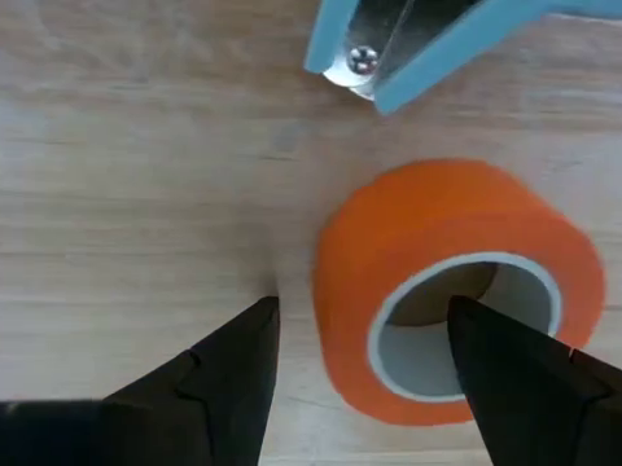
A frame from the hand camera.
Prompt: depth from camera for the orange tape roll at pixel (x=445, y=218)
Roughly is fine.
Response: 3 inches

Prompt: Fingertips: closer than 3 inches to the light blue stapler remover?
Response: Yes

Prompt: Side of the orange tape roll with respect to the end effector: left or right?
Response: Right

